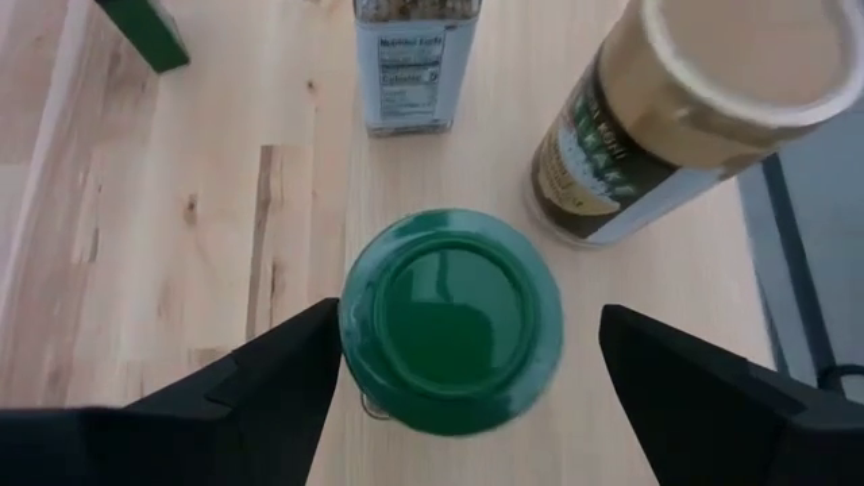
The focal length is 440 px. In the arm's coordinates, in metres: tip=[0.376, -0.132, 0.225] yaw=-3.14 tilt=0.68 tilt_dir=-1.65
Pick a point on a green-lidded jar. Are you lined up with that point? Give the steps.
Green-lidded jar: pixel (448, 320)
Going straight down, the gripper lands at: (475, 320)
Gap right in the picture ≈ -0.009 m
Gap up in the picture ≈ -0.004 m
Picture right, in the arm's axes = (cos(yaw), sin(yaw)) = (cos(-3.14), sin(-3.14)) = (-1.000, -0.002)
Picture up, in the arm's axes = (-sin(yaw), cos(yaw)) = (0.002, -1.000)
Move = gap right × picture right + gap up × picture up = -0.009 × (-1.000, -0.002) + (-0.004) × (0.002, -1.000) = (0.009, 0.004) m
Target = tip + move = (0.376, -0.132) + (0.009, 0.004) = (0.385, -0.128) m
Distance to move = √(0.009² + 0.004²) = 0.010 m
Lined up (within 0.02 m)? 0.010 < 0.02, so yes
